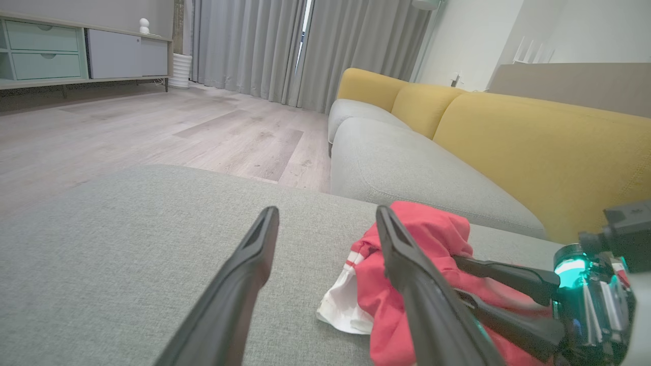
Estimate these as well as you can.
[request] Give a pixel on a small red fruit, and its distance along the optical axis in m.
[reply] I can't find the small red fruit in this picture.
